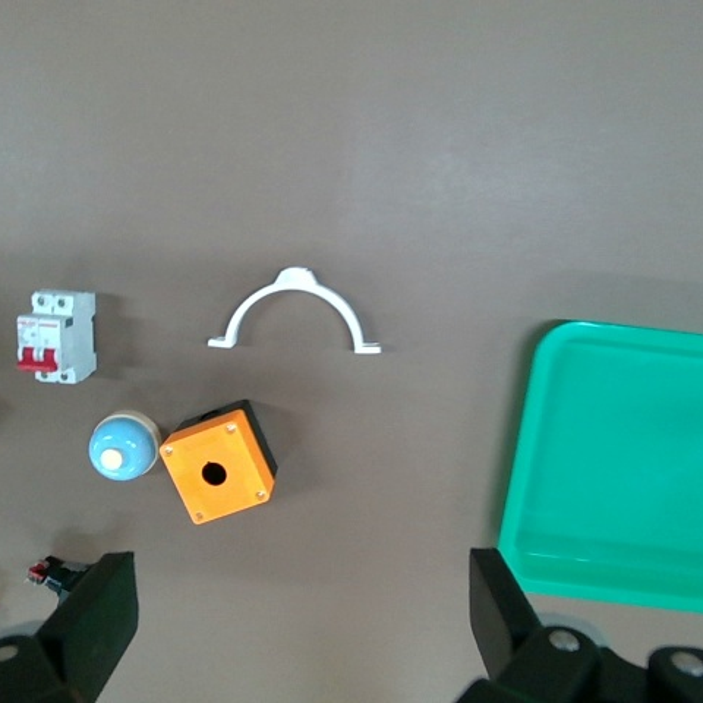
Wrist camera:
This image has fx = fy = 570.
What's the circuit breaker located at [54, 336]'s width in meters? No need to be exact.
Probably around 0.06 m.

